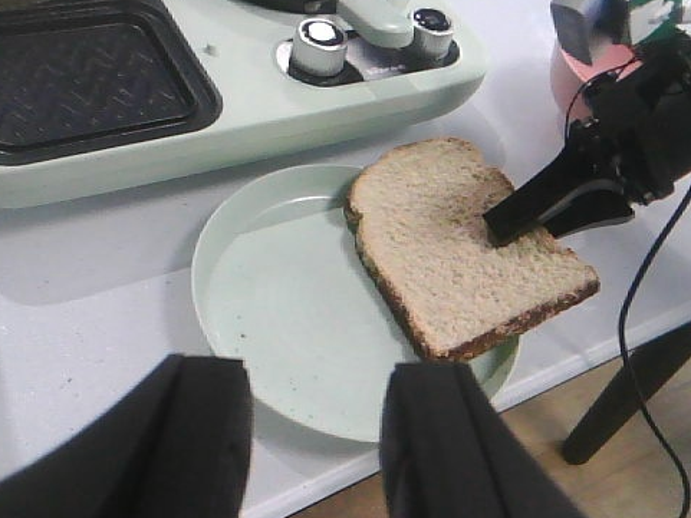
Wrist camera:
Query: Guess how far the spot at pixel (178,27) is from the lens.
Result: 17.1 in.
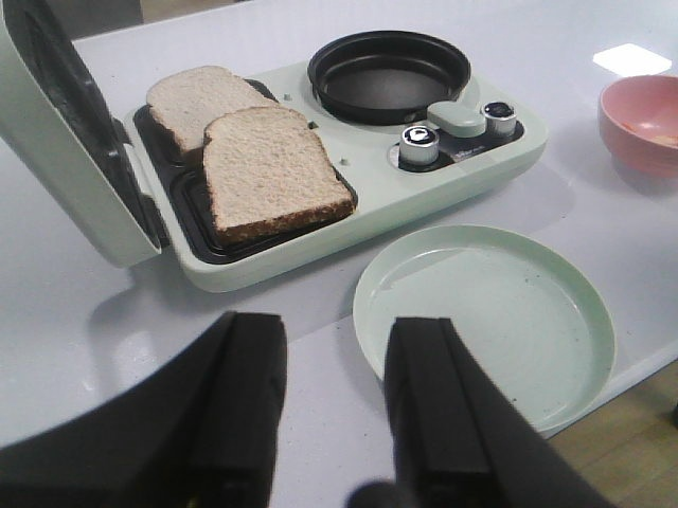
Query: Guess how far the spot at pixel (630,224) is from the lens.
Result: 18.7 in.
